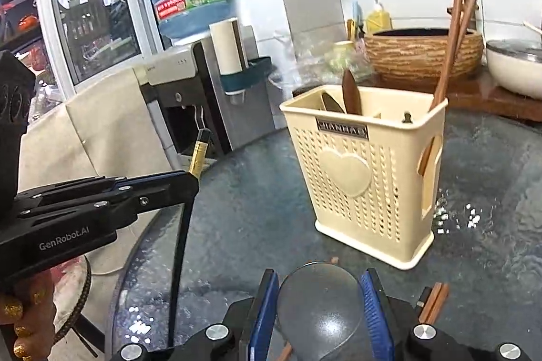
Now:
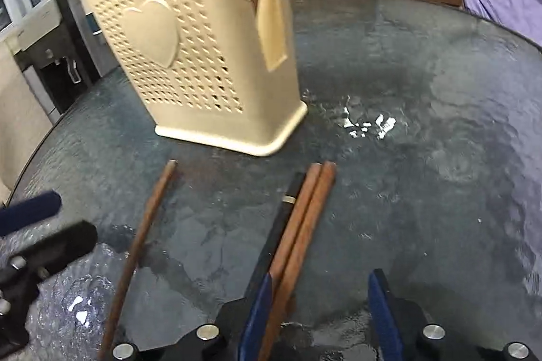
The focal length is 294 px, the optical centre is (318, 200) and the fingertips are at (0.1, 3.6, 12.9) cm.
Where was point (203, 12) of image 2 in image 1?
[394, 180]
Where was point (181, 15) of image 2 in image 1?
[377, 175]
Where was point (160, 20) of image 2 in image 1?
[358, 170]
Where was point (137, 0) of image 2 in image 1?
[341, 148]
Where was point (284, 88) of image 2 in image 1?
[425, 225]
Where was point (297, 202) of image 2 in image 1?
[425, 307]
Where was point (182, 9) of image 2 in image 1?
[378, 172]
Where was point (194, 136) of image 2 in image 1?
[351, 242]
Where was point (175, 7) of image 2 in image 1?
[373, 169]
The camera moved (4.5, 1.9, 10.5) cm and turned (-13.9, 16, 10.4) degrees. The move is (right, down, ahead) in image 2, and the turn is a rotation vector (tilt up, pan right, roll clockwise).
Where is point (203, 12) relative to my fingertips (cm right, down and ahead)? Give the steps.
Same point in image 1: (394, 180)
Lens distortion: too large to triangulate
Depth ≈ 11.4 cm
Right of the camera ≈ -5.7 cm
Down from the camera ≈ -9.2 cm
From the fingertips = (right, down, depth) − fingertips = (-5.7, -9.2, 11.4) − (0.1, 3.6, 12.9) = (-5.8, -12.8, -1.5) cm
Between the fingers? no
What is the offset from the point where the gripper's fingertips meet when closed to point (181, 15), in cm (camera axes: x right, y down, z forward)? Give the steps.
Same point in image 1: (377, 175)
Lens distortion: too large to triangulate
Depth ≈ 11.8 cm
Right of the camera ≈ -7.1 cm
Down from the camera ≈ -9.6 cm
From the fingertips = (right, down, depth) − fingertips = (-7.1, -9.6, 11.8) − (0.1, 3.6, 12.9) = (-7.2, -13.2, -1.1) cm
Between the fingers? no
